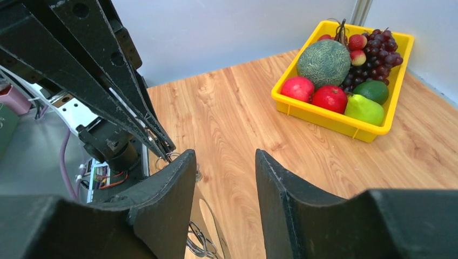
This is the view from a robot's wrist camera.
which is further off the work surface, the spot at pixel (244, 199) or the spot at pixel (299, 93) spot at pixel (299, 93)
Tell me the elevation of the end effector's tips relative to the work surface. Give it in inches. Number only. 12.0
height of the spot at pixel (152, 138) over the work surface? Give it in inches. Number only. 11.7
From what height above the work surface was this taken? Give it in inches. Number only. 17.0
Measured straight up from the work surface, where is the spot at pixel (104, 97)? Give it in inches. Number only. 13.3
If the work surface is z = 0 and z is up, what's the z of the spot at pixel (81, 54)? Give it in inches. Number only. 14.3
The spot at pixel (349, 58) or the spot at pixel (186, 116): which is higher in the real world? spot at pixel (349, 58)
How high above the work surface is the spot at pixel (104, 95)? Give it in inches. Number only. 13.3
